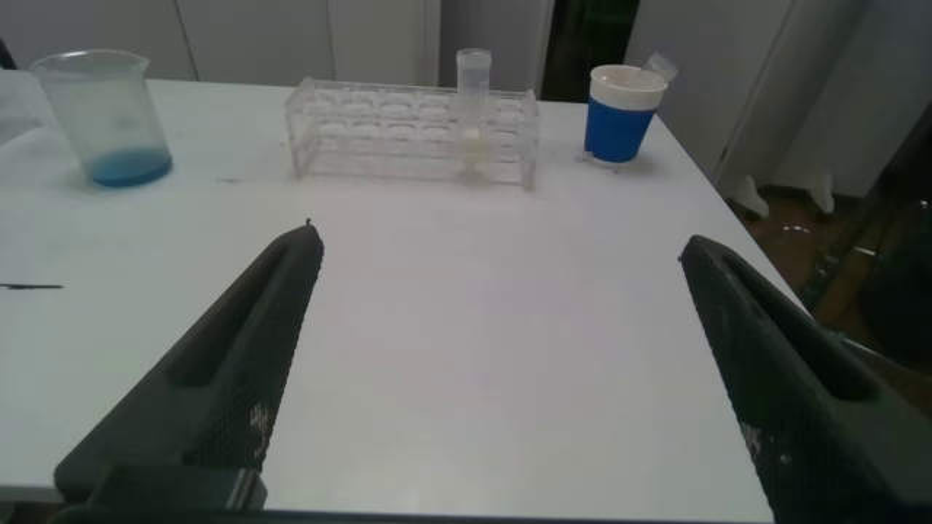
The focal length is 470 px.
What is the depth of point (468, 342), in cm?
32.2
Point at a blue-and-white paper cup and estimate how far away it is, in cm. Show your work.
Location: (626, 86)
Opposite edges: (621, 162), (630, 66)
Size in pixels = √((630 - 621)² + (162 - 66)²) = 96 px
True size ≈ 10.2 cm
Depth = focal length · true size / size in pixels = 470 · 10.2 / 96 = 49.9 cm
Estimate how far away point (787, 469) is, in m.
0.079
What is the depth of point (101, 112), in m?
0.398
